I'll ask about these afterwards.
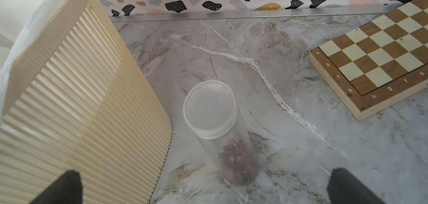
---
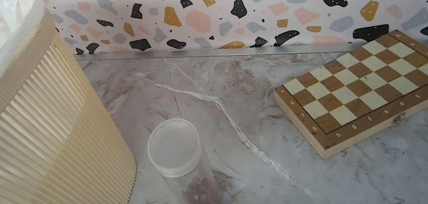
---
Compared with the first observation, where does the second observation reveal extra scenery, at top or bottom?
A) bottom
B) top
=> B
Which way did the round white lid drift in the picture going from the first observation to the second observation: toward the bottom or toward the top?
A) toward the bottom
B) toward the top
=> A
